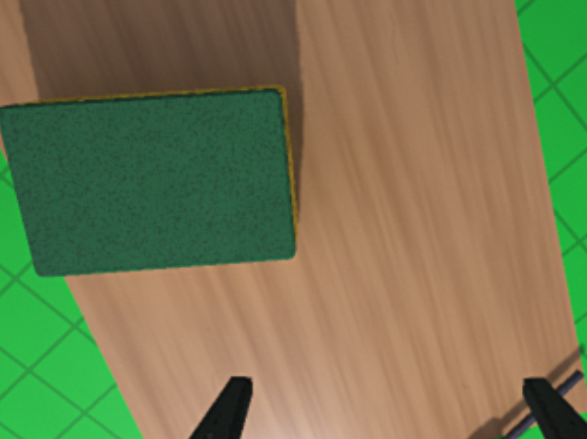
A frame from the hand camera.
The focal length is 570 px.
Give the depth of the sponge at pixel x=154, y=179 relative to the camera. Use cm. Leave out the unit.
20.4
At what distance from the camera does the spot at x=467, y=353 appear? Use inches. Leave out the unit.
10.0
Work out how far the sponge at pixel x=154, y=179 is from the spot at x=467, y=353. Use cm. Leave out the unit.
15.6
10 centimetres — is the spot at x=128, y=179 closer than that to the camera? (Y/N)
N.
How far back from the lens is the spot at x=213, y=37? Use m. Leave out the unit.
0.221
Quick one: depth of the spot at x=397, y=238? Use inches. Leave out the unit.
9.4
